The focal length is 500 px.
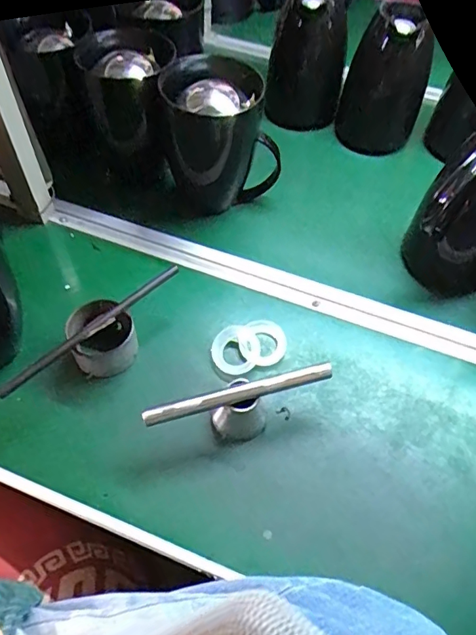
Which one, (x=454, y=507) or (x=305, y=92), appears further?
(x=305, y=92)

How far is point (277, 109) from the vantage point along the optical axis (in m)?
0.848

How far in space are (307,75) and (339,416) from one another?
1.862 ft

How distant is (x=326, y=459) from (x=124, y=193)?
500 mm

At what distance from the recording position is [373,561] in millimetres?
491

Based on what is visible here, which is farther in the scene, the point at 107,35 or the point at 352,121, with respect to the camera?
the point at 352,121

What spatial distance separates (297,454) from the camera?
1.813ft

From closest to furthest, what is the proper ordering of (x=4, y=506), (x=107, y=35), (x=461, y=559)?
(x=461, y=559) < (x=4, y=506) < (x=107, y=35)

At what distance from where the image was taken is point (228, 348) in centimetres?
61.3

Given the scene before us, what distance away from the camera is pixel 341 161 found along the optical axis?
0.860m

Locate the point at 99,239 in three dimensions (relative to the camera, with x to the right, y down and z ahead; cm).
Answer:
(-20.3, -11.5, 73.4)

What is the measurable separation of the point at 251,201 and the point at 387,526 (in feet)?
1.584

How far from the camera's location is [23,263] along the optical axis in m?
0.601

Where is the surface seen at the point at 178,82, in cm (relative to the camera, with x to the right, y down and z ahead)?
(-7.6, -30.0, 64.0)

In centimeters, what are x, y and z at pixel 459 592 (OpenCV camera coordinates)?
(21.3, 26.4, 48.1)

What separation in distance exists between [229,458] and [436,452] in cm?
22.9

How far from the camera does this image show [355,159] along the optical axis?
0.857 m

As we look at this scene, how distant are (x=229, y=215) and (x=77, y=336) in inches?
12.81

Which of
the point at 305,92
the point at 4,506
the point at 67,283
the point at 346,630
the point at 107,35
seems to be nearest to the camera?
the point at 346,630

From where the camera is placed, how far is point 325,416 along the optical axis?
572mm

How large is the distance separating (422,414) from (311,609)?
0.953ft

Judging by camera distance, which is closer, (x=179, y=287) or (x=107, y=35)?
(x=179, y=287)

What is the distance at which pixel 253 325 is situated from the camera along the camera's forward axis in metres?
0.633
